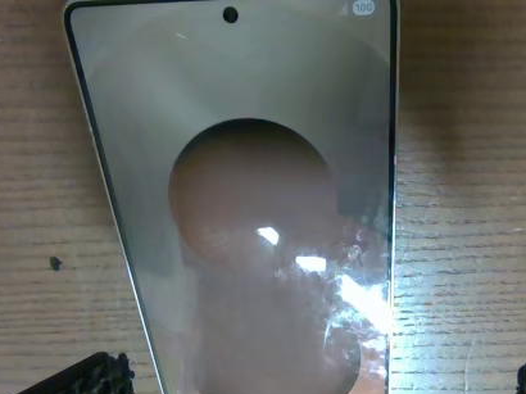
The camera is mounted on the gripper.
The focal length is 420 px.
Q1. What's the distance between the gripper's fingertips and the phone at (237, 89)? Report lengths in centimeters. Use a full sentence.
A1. From the fingertips, the distance to the phone at (237, 89) comes to 7.1 cm.

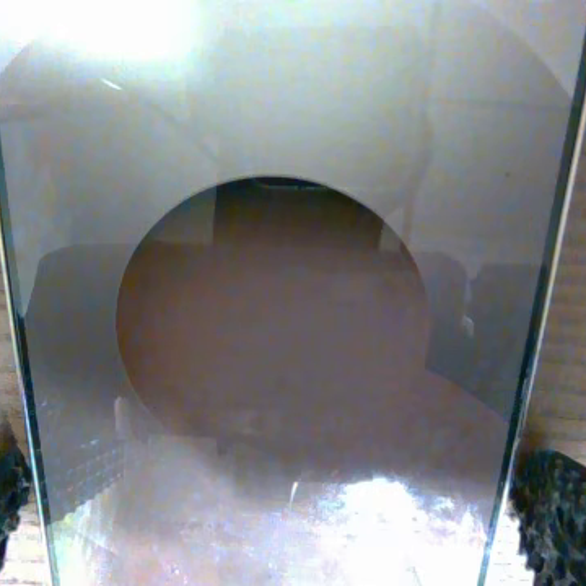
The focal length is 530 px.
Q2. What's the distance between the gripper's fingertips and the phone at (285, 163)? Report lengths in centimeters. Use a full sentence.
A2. From the fingertips, the distance to the phone at (285, 163) comes to 5.6 cm.

